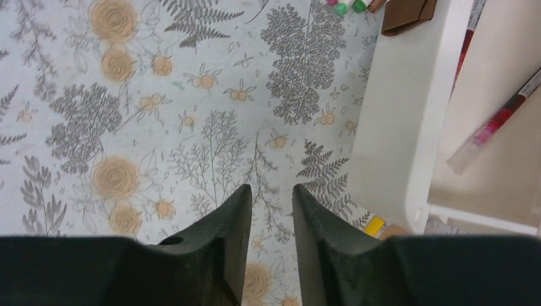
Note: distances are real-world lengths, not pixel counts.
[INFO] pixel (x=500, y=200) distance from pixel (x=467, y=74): 11 centimeters
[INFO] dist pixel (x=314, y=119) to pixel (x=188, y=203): 16 centimeters
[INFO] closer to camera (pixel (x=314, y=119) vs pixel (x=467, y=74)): pixel (x=467, y=74)
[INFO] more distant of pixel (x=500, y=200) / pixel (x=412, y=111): pixel (x=500, y=200)
